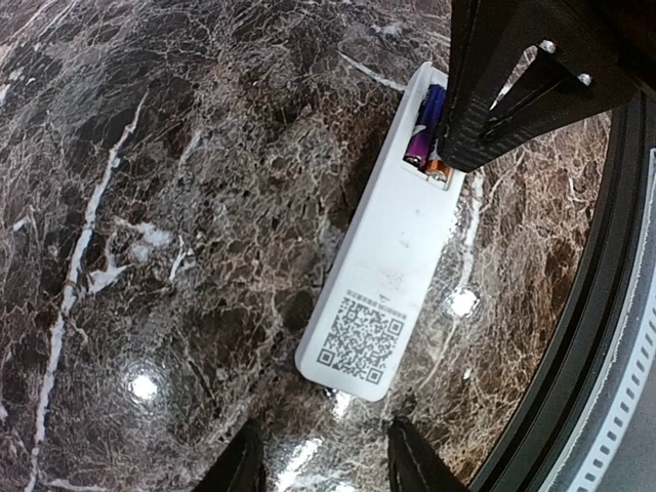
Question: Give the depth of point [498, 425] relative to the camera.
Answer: Its depth is about 150 millimetres.

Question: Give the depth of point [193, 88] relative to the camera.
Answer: Its depth is about 145 millimetres.

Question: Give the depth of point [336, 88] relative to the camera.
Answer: Its depth is about 157 millimetres.

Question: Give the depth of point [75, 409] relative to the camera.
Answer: Its depth is about 119 millimetres.

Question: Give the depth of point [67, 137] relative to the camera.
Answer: Its depth is about 132 millimetres.

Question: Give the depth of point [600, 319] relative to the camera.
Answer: Its depth is about 169 millimetres.

